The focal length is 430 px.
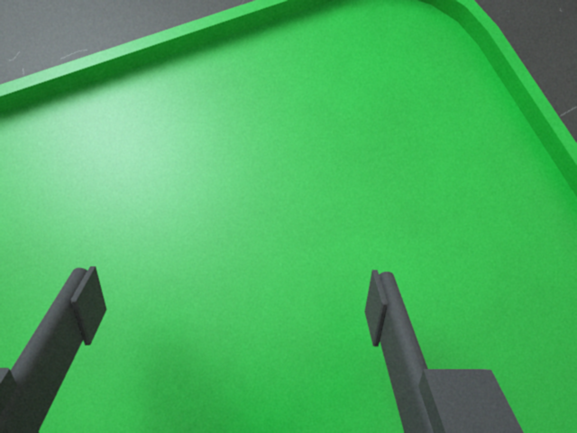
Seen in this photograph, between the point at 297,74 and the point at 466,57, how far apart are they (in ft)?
0.265

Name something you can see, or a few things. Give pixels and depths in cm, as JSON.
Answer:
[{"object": "tray", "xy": [289, 216], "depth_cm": 17.9}]

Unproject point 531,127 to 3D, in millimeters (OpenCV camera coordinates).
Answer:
(109, -40, 192)

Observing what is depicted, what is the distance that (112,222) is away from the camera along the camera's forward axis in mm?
178

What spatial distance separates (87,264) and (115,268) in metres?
0.011

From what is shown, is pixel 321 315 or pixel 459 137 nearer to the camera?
pixel 321 315

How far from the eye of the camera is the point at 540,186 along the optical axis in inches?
7.24

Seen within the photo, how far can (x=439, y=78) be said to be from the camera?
19.9 cm

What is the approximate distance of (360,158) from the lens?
18.7 centimetres

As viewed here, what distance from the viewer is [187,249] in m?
0.175

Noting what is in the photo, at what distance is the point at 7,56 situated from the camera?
0.204 metres

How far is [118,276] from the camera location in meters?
0.171

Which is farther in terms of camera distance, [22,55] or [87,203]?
[22,55]

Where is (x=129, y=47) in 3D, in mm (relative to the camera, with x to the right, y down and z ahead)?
(-71, -75, 191)

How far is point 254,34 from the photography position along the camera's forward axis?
205 mm

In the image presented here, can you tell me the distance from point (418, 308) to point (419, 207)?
42 millimetres

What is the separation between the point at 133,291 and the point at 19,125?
0.306ft

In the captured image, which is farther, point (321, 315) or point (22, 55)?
point (22, 55)
